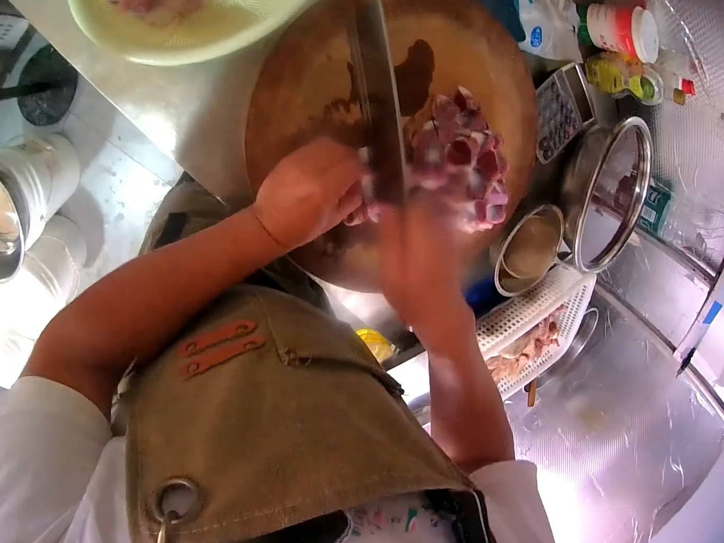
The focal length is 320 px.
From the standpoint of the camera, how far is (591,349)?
1.240 metres

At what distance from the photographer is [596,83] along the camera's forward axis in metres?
0.447

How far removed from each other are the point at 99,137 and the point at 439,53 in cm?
105.4

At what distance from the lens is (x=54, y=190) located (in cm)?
59.5

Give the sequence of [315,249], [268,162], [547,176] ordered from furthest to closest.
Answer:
[547,176], [315,249], [268,162]

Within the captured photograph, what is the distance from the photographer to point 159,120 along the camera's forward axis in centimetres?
28.3

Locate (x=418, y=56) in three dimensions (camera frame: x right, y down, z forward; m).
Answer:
(0.068, -0.235, 0.298)

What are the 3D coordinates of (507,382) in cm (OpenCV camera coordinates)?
(38.8, 29.4, 75.8)

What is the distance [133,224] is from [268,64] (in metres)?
1.108

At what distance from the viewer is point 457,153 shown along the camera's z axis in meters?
0.329

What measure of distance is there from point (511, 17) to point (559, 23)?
0.154 meters

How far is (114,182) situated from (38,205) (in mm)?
387

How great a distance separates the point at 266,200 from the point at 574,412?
5.598ft

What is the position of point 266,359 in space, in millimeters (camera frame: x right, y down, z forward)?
(-60, 57, 196)

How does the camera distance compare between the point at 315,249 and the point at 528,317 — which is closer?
the point at 315,249

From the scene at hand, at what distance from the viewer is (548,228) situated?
1.847ft

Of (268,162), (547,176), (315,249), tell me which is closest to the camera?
(268,162)

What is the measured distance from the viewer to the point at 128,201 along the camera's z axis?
0.952m

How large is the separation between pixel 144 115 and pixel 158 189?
842 mm

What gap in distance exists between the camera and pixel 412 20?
27.1cm

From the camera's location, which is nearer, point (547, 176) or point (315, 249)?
point (315, 249)

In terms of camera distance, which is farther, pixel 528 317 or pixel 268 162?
pixel 528 317

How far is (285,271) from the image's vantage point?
0.348 metres
